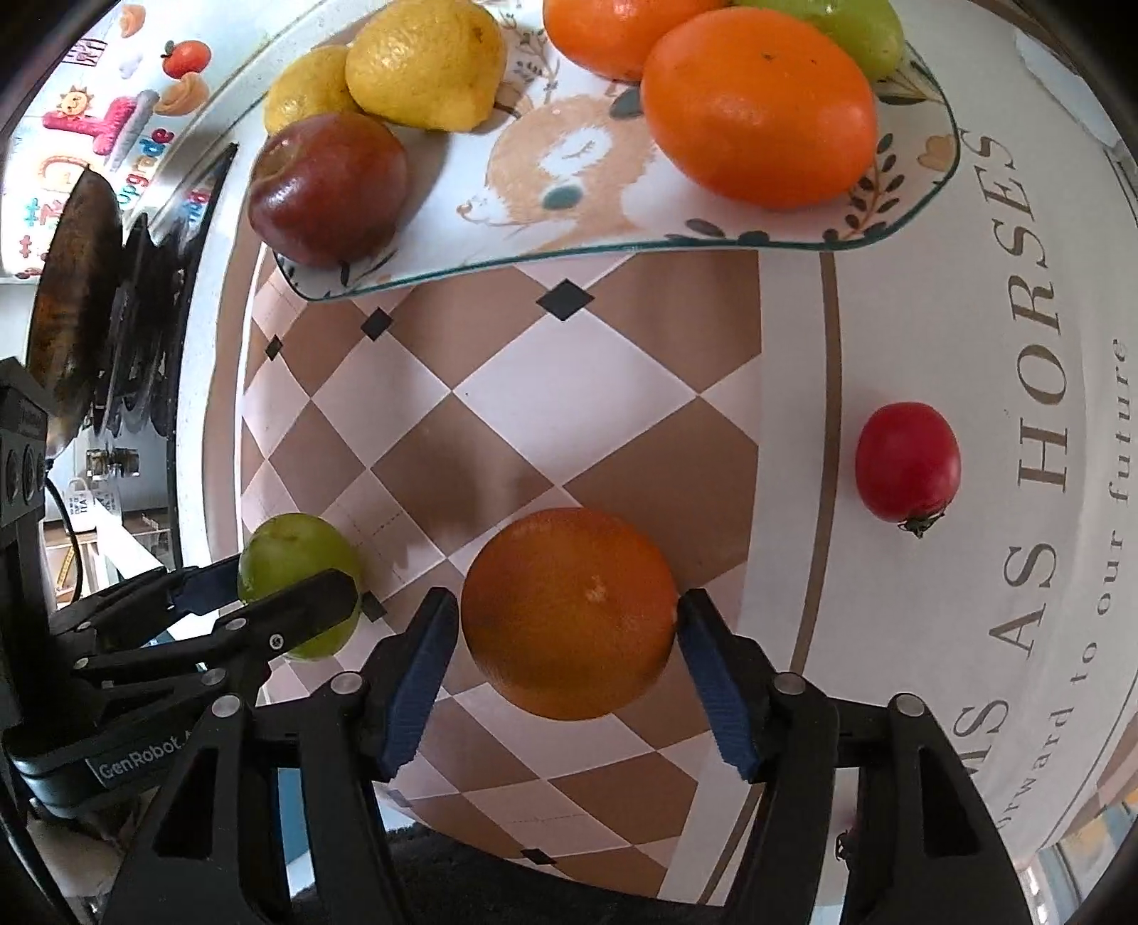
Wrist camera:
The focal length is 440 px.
[request] Suppose the small red tomato located at column 905, row 462 stays put and the dark orange located at column 570, row 610 gets nudged toward it. Seen from the camera, does the dark orange located at column 570, row 610 slide right or left?
[reply] Right
[request] Which way, left or right, is the correct direction to pan the camera to centre the red apple located at column 326, row 188?
[reply] Left
[request] To stop the dark orange located at column 570, row 610 from being pushed sideways into the red apple located at column 326, row 188, which side of the dark orange located at column 570, row 610 should a stopper go on, right or left, as the camera sees it?
[reply] Left
